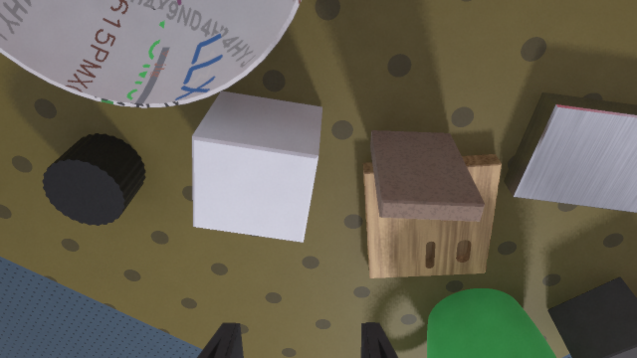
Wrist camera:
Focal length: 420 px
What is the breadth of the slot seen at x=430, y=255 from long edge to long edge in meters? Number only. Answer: 0.005
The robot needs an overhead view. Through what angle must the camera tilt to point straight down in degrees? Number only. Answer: 33
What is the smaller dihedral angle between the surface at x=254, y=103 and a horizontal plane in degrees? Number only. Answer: 90
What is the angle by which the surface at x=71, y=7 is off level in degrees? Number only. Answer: 50
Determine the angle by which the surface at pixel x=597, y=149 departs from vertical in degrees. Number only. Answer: 90
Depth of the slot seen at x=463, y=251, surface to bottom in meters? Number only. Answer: 0.006
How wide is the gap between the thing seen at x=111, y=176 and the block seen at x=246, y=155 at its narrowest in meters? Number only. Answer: 0.039
